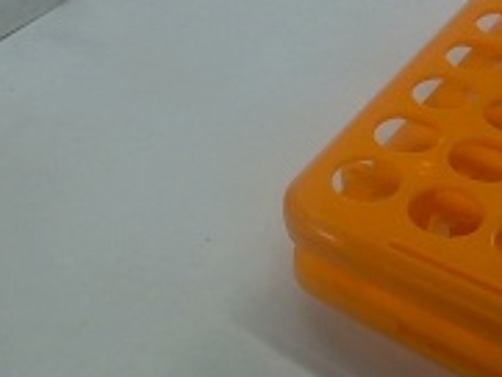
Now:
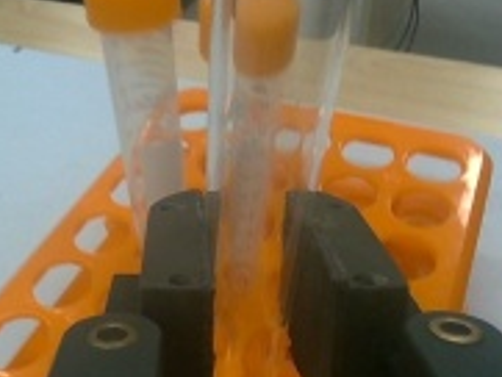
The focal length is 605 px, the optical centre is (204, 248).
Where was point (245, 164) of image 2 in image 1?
moved
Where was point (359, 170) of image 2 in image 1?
out of view
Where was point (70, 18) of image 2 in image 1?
out of view
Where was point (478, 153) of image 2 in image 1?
out of view
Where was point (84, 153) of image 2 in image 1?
out of view
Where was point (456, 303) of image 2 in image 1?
out of view
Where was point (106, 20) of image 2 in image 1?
out of view
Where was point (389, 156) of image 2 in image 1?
out of view
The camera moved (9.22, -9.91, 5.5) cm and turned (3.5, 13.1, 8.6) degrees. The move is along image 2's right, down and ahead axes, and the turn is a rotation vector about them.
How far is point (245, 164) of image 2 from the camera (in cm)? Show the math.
Same point in image 1: it moved, so can't triangulate
Depth ≈ 6.6 cm
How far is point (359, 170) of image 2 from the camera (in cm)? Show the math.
Same point in image 1: out of view, so can't triangulate
Depth ≈ 20.5 cm
